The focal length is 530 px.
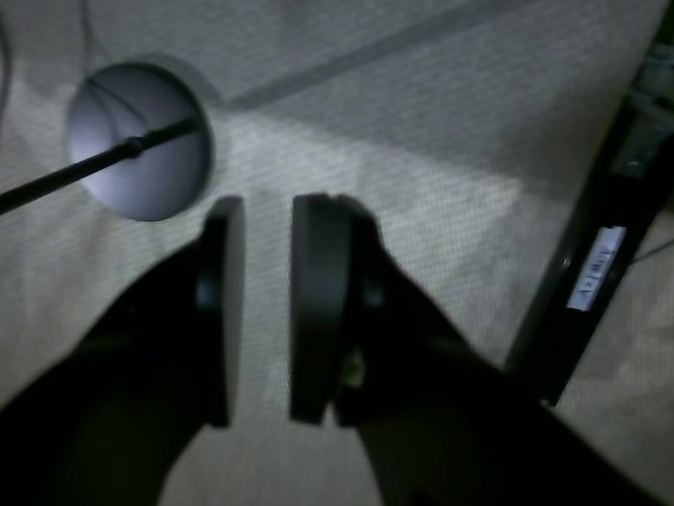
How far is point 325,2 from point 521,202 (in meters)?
0.31

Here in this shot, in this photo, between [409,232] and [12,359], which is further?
[12,359]

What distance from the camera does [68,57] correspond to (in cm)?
69.0

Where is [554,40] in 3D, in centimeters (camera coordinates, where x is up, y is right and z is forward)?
(21.2, 21.5, 55.7)

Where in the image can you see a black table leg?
[596, 267]

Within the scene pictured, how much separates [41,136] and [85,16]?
0.19 m

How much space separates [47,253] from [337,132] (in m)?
0.52

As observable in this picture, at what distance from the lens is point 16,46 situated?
27.69 inches

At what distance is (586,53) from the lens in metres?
0.56

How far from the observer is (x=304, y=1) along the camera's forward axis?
23.51 inches

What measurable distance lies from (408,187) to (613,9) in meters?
0.26

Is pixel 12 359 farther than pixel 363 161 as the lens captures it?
Yes

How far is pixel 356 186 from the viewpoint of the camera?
0.66 metres

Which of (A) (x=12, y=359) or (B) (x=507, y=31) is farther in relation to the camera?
(A) (x=12, y=359)

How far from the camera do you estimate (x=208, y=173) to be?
2.303ft

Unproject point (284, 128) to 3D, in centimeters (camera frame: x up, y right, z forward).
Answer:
(15.3, -6.6, 65.5)

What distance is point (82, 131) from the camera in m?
0.71

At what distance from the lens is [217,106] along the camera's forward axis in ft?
2.18
